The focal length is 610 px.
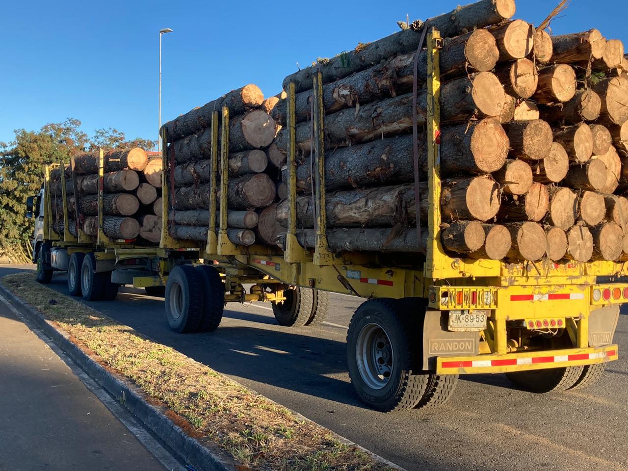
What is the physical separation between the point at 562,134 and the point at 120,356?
535 centimetres

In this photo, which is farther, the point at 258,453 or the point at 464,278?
the point at 464,278

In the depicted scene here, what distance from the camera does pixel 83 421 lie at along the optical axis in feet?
17.8

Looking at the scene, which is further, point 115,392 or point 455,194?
point 115,392

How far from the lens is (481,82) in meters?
4.91

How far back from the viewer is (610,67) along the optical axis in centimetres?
573

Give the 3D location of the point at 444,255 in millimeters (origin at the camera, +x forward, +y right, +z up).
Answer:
(5055, 1081, -169)

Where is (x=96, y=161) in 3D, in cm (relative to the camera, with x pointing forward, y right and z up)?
(1445, -515, 176)

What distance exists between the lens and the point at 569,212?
5445 millimetres

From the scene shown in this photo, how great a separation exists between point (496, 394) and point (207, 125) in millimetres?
6042

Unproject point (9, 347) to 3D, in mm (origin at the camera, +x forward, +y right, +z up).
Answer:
(8617, -4308, -1580)

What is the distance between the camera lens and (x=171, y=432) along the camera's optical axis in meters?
4.80

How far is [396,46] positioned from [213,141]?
162 inches

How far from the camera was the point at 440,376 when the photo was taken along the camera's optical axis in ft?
18.3

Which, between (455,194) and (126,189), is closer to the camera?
(455,194)

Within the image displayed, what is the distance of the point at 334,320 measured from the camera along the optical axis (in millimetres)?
12023

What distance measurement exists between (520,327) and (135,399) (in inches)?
145

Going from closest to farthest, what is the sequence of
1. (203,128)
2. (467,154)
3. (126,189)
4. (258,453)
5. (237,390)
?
(258,453) → (467,154) → (237,390) → (203,128) → (126,189)

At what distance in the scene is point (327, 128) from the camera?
665cm

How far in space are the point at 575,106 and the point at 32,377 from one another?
6379 mm

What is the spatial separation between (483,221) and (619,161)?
6.65 ft

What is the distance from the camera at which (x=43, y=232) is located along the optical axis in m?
18.2

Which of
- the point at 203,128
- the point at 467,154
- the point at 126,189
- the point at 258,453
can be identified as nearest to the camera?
the point at 258,453
